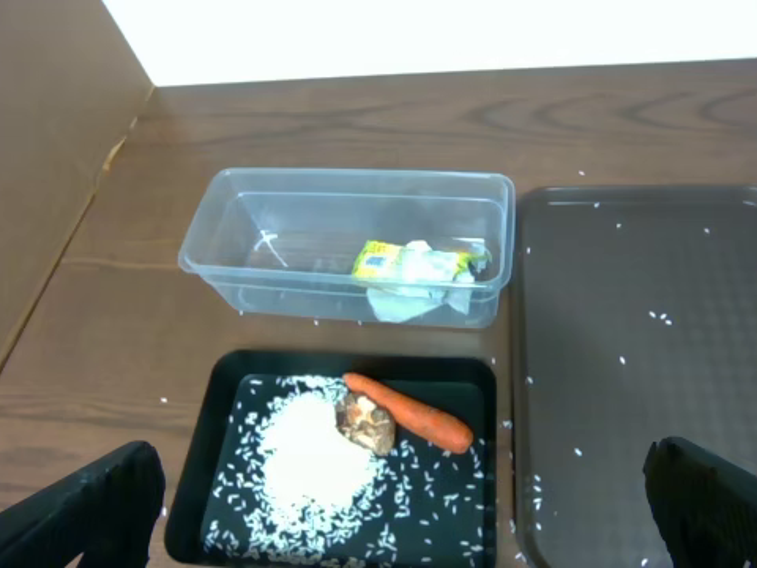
Find the distance between the carrot and the camera.

Around 18.0 inches

Do you need to move left to be aligned with the carrot?

No

